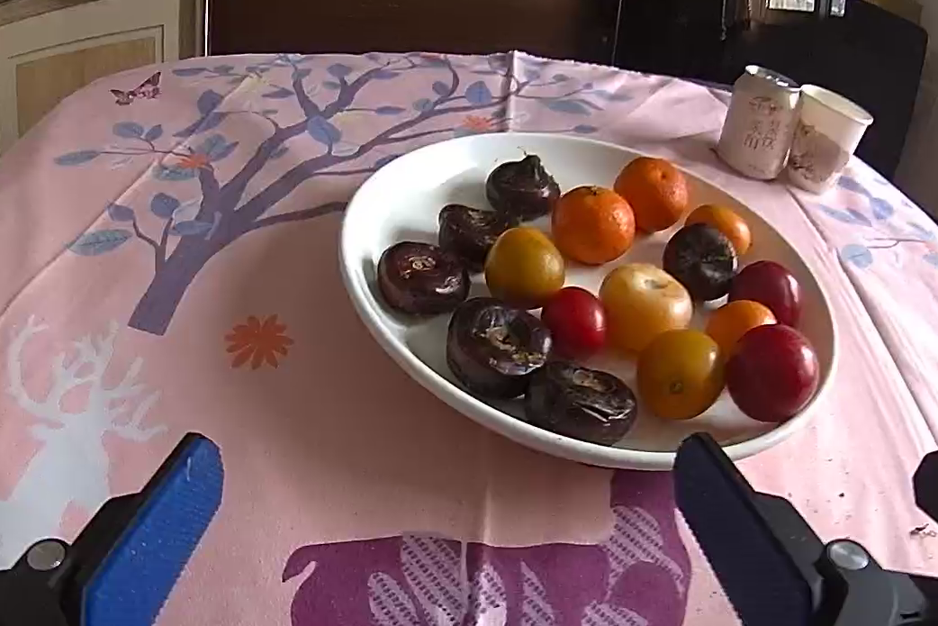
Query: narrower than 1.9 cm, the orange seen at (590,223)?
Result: No
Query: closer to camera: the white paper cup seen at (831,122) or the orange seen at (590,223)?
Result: The orange
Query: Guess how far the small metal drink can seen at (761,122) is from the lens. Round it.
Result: 0.40 m
